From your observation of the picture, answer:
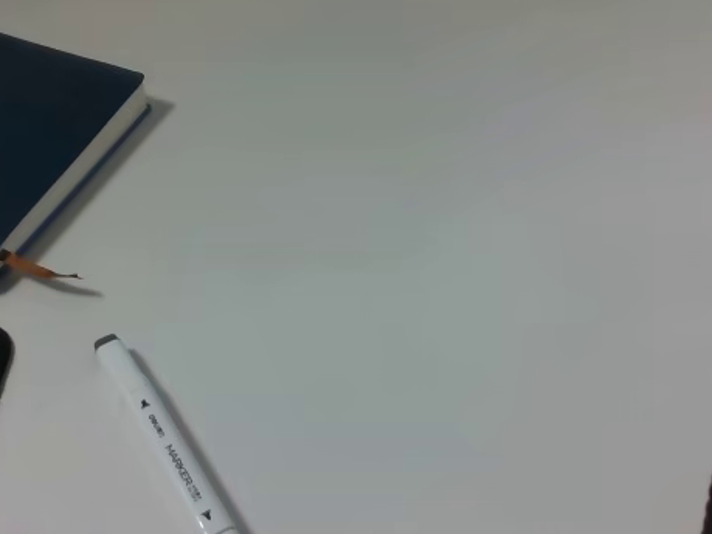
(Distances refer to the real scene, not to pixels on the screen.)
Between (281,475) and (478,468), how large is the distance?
0.084m

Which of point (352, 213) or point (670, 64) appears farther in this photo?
point (670, 64)

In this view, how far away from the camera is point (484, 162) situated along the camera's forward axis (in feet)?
1.728

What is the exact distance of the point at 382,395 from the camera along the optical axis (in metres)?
0.427

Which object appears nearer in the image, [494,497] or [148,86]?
[494,497]

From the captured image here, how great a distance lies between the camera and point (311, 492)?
0.394 meters

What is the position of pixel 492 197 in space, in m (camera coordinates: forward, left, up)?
(0.509, -0.072, 0.037)

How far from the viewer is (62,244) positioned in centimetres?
48.8

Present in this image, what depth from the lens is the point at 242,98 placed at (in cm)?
56.4

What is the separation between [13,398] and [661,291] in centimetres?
31.0

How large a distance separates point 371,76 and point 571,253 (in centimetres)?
17.3

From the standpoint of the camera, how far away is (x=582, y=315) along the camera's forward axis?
0.457 meters

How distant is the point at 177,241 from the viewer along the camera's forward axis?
489 millimetres

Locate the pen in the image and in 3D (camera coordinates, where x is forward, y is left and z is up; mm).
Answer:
[182,475], at (382, 71, -86)

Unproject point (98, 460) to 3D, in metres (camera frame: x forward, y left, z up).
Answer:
(0.404, 0.112, -0.084)

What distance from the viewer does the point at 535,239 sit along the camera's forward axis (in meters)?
0.489

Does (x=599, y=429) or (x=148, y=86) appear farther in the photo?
(x=148, y=86)

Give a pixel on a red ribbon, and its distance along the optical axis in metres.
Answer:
(42,269), 0.460 metres

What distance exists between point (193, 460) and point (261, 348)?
0.073m
